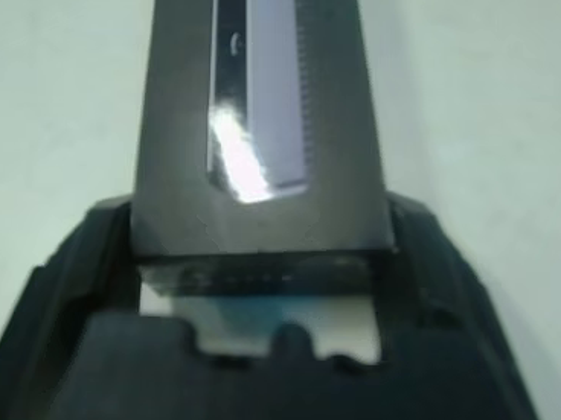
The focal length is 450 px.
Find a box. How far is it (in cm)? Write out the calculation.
Position in the image: (259, 197)
Opposite edges: (144, 113), (371, 95)
Apparent size = sqrt((371 - 144)**2 + (113 - 95)**2) = 228 px
Actual size ~ 5.5 cm
Depth = focal length * actual size / apparent size = 450 * 5.5 / 228 = 10.9 cm
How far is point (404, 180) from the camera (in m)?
0.132
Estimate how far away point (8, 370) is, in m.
0.065
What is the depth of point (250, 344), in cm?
11.4
